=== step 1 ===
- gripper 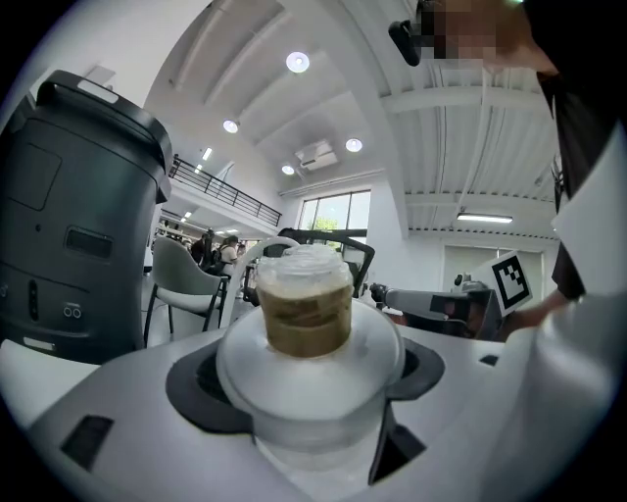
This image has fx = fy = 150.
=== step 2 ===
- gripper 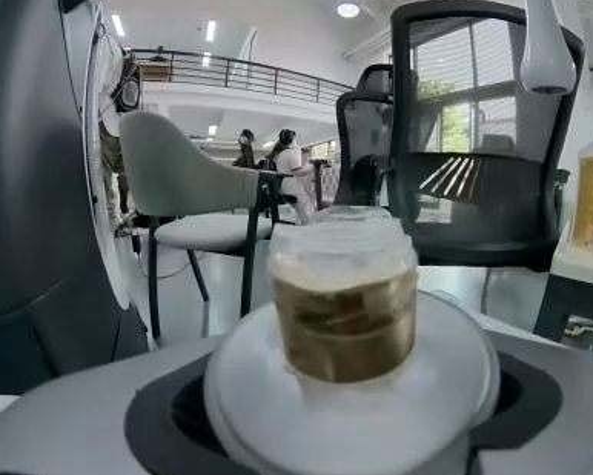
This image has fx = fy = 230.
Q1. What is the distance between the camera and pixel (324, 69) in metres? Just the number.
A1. 5.54

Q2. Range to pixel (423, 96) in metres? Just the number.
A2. 0.39

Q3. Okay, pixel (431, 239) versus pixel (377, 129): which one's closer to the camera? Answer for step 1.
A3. pixel (377, 129)

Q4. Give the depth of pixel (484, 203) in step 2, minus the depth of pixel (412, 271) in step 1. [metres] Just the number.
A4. -3.35

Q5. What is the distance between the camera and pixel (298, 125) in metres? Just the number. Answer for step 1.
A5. 4.27

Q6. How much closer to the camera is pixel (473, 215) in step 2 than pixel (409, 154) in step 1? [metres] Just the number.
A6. 1.17

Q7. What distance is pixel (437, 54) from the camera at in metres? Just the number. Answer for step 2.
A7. 0.32

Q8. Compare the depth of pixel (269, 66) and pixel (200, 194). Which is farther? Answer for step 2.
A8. pixel (269, 66)

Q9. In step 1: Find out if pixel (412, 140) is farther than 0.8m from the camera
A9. yes

